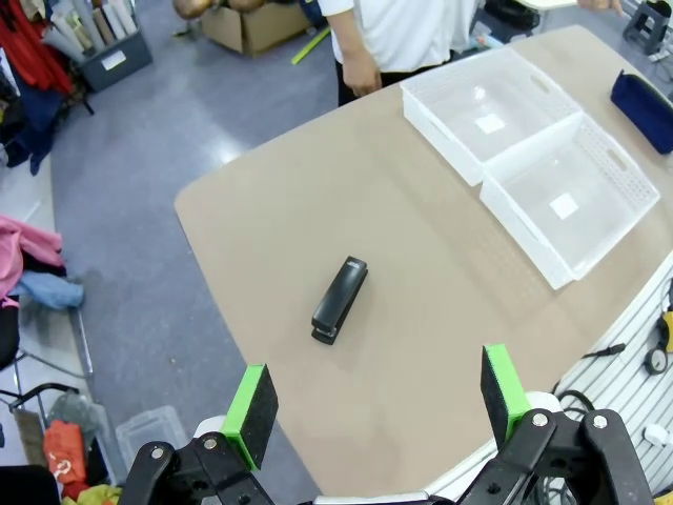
Accounting for perspective, the smaller of the black stapler and the larger white basket at (485, 105) is the black stapler.
Moving the larger white basket at (485, 105) over to the black stapler requires a horizontal shift in the frame to the left.
The vertical direction in the picture that takes the larger white basket at (485, 105) to the black stapler is down.
